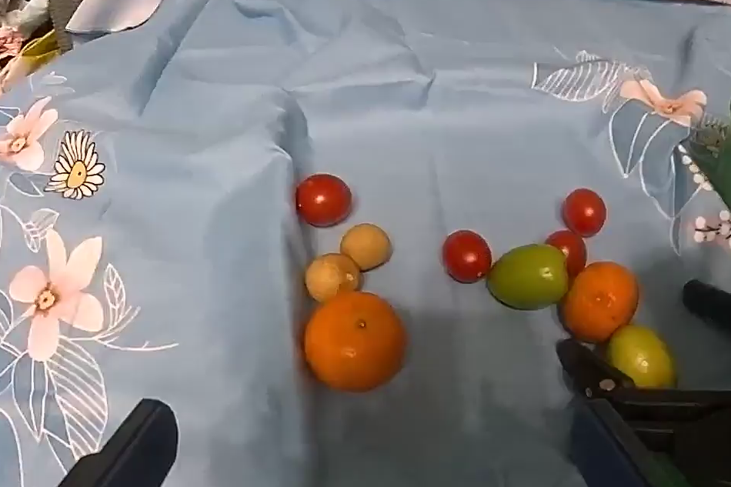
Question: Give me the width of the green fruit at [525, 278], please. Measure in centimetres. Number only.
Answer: 4.1

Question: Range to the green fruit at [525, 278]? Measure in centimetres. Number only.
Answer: 22.4

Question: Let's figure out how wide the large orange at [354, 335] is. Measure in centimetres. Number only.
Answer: 4.4

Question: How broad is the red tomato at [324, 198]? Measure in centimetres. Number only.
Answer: 3.2

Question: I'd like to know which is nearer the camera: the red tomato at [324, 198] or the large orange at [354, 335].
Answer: large orange

